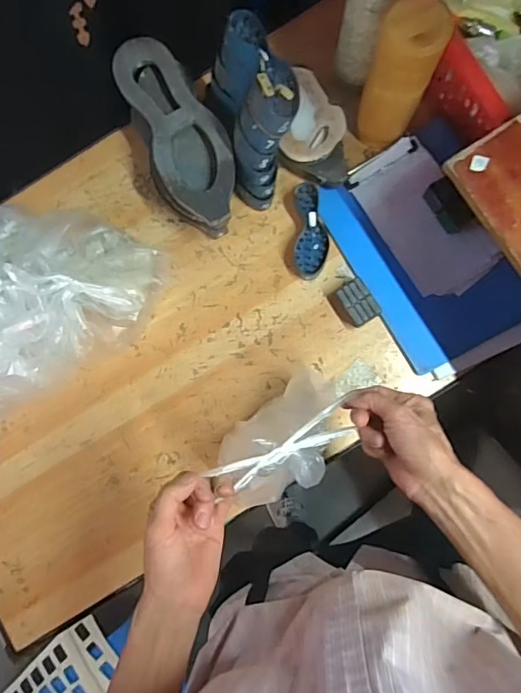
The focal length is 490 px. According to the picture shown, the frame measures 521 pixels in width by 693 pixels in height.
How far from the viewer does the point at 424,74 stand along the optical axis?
60.3 cm

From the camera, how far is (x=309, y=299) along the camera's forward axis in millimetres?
735

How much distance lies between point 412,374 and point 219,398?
280 mm

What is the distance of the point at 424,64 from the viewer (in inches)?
23.06

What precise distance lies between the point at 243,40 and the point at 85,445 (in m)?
0.577

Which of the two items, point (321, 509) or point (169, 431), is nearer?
point (169, 431)

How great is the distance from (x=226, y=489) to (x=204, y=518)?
0.033m

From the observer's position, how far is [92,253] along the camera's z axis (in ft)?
2.367

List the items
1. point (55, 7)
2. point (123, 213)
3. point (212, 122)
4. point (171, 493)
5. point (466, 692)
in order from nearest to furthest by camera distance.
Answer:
point (466, 692), point (171, 493), point (212, 122), point (123, 213), point (55, 7)

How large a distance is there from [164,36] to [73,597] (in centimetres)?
169.5

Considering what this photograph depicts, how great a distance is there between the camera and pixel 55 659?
125.8 centimetres

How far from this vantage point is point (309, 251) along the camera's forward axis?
2.364ft

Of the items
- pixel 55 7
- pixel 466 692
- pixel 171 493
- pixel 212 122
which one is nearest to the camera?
pixel 466 692

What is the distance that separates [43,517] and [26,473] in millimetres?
71

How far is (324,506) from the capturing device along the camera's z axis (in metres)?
1.538

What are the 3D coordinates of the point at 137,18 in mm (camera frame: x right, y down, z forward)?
(-399, -1063, 1596)

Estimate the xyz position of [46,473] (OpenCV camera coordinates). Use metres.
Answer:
(-0.322, 0.191, 0.716)

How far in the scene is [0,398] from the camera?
0.654 metres

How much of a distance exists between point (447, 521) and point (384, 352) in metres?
0.313

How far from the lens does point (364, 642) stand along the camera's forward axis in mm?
322

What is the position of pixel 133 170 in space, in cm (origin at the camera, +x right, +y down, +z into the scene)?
(-20.0, -27.6, 76.6)

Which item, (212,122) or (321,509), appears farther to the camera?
(321,509)

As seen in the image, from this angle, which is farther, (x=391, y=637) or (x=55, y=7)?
(x=55, y=7)
